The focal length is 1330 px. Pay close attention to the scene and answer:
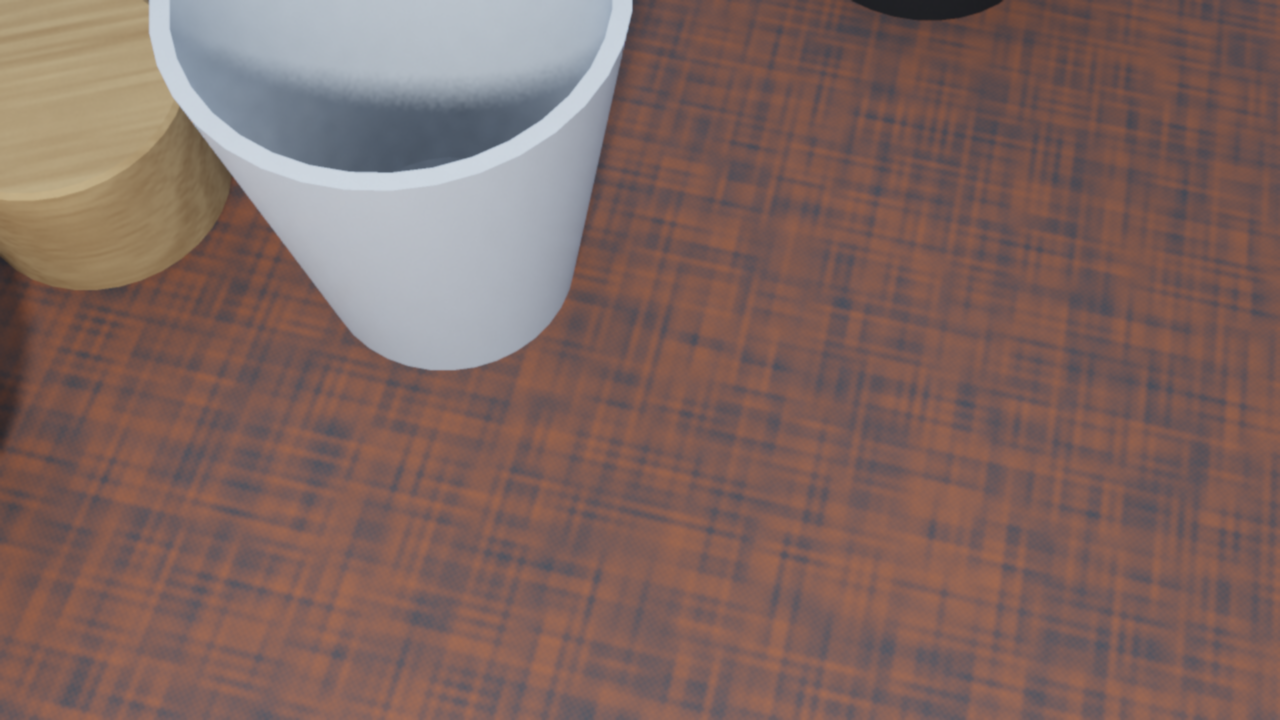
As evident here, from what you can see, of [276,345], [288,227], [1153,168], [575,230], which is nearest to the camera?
[288,227]

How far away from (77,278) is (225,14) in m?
0.076

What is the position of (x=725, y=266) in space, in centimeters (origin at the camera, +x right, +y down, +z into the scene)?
(1.8, -2.0, 27.9)

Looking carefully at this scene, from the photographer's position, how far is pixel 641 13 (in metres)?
0.309

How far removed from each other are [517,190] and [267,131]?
0.063 meters

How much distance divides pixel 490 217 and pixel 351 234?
2.2cm

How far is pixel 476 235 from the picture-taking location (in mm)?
210

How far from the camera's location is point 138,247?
265 mm

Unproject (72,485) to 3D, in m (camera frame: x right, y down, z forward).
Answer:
(-0.109, 0.024, 0.255)

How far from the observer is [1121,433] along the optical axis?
26.4 cm

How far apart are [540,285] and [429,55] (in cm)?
5.4

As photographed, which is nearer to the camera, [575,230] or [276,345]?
[575,230]

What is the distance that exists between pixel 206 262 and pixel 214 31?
0.070 m

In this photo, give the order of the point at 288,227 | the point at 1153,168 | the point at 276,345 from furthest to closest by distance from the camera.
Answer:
the point at 1153,168 > the point at 276,345 > the point at 288,227

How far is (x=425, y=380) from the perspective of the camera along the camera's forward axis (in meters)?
0.266

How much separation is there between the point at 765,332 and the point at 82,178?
0.440ft

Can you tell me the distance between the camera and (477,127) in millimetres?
277

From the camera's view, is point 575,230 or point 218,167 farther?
point 218,167

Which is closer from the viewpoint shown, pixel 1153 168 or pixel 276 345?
pixel 276 345

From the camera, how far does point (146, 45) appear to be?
0.258 m

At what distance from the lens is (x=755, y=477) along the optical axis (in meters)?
0.258

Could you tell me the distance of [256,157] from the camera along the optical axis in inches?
7.53

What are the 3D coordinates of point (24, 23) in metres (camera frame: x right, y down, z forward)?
(-0.120, -0.066, 0.260)
